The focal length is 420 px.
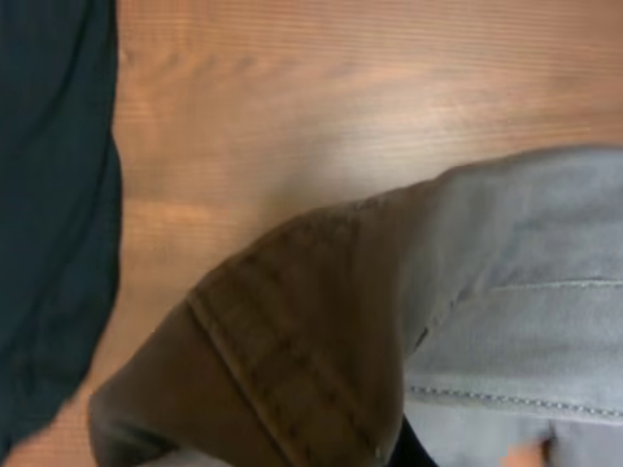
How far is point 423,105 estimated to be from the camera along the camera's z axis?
1.130 feet

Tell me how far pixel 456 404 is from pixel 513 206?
0.389 ft

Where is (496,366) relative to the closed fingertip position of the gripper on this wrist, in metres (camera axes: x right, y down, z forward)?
(0.097, 0.040, 0.132)

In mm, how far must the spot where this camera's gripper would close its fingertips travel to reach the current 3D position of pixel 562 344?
192

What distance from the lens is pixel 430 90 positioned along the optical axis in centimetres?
34.3

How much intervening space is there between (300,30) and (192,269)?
0.707ft

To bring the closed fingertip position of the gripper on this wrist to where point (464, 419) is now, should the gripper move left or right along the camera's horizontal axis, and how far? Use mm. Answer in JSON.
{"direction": "right", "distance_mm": 78}

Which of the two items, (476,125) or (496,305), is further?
(476,125)

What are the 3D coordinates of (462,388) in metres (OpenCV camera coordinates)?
(0.084, 0.086, 0.227)

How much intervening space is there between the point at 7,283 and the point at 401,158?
32.3 centimetres

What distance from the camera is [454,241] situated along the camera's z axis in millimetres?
237

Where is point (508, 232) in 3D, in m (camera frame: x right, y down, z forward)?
(0.115, 0.000, 0.239)

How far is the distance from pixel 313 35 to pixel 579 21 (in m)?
0.22

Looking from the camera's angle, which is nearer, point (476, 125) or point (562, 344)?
point (562, 344)

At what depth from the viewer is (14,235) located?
33.3 centimetres

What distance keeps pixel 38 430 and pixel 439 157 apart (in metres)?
0.41

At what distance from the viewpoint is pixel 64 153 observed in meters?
0.34

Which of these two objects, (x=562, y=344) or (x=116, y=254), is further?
(x=116, y=254)

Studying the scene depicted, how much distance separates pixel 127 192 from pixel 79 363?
0.15m

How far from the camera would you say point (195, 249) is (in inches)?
14.24

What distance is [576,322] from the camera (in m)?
0.23

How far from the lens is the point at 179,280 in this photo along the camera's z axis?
0.36 m

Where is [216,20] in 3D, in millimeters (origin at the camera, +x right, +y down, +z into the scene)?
(-76, -171, 343)

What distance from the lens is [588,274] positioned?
23.4cm

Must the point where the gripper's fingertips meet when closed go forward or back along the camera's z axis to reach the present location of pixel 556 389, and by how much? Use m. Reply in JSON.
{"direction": "forward", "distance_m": 0.128}
